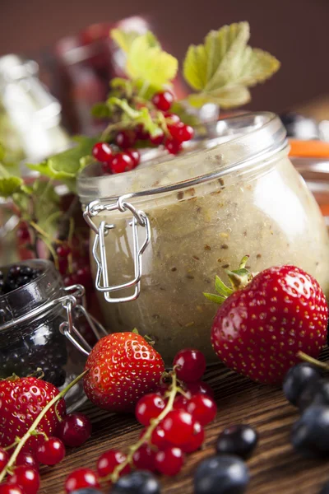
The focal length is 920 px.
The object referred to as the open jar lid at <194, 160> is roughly 8.4 centimeters long.
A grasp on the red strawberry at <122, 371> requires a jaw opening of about 3.0 centimeters.
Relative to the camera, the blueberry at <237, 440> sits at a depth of 29.3 centimeters.
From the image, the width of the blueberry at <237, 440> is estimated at 1.3 centimeters.
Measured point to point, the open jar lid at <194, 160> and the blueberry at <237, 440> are 11.3 centimeters apart.
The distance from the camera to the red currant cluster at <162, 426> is 29.8 centimeters.
